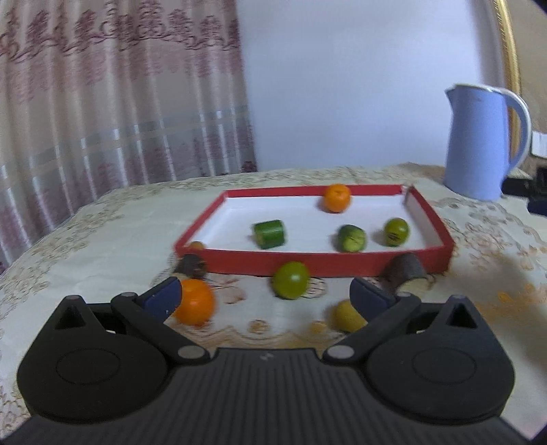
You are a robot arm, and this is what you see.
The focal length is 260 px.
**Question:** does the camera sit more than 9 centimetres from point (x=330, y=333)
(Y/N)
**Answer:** Y

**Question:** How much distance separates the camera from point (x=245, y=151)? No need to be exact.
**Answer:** around 134 centimetres

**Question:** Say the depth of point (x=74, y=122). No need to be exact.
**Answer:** around 63 centimetres

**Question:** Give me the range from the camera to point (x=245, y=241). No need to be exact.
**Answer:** around 34 centimetres

